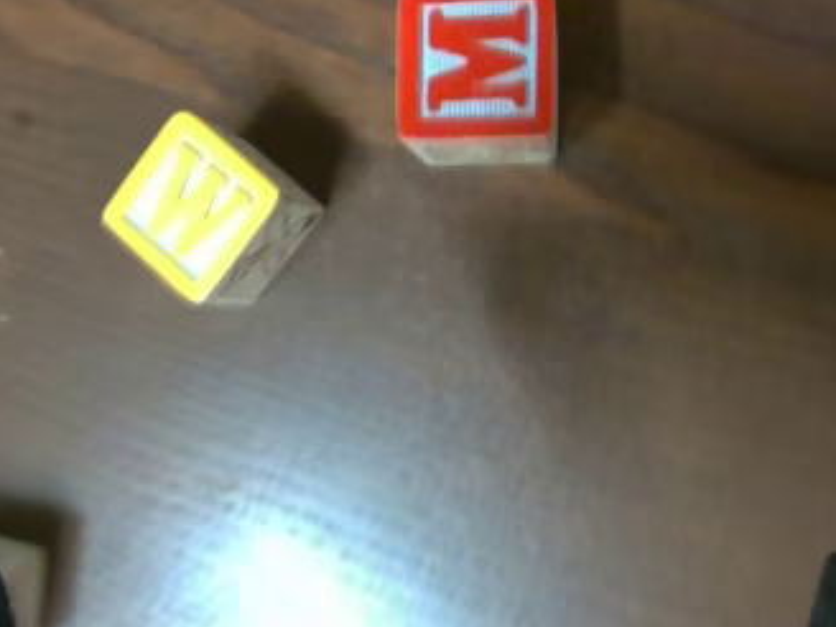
Would the claim 'the red block at (472, 26) sits to the left of the yellow block at (194, 200) from the camera's view' be a mistake? Answer: yes
Would a person facing the camera need to reach to their left to get the yellow block at (194, 200)? Answer: no
